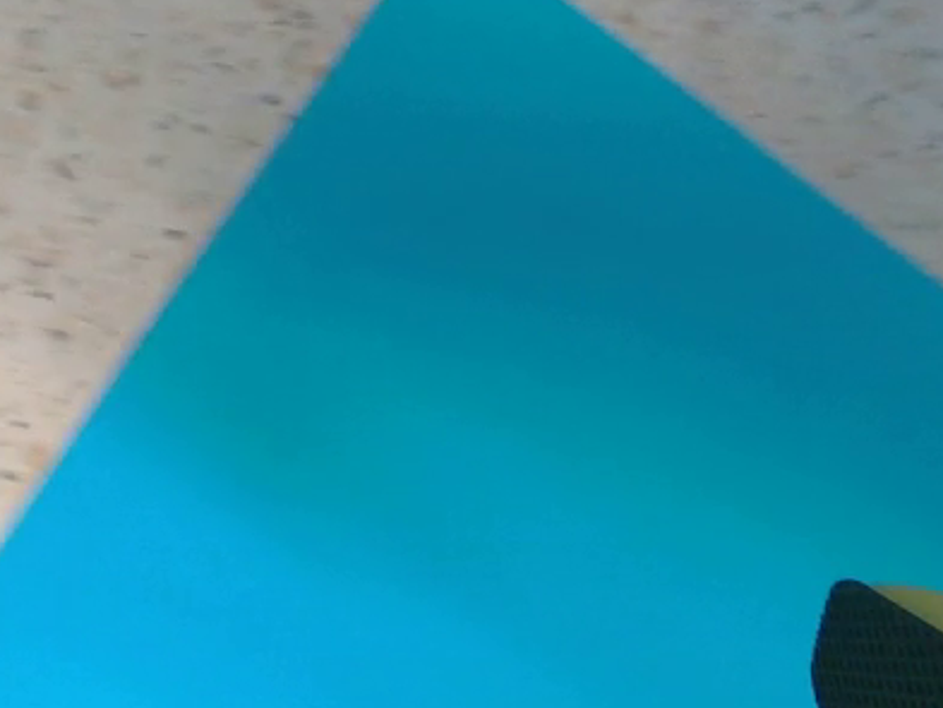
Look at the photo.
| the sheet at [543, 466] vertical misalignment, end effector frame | 0.040 meters down. |
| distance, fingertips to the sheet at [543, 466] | 0.095 meters. |
